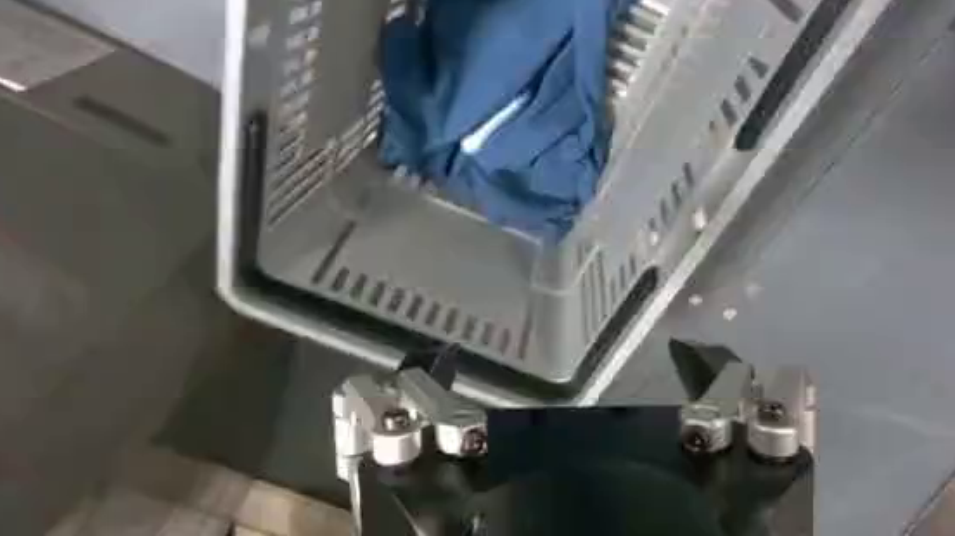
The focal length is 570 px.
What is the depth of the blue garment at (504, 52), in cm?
44.7
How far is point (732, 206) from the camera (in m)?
0.324
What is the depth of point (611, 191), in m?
0.503
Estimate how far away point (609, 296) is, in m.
0.444
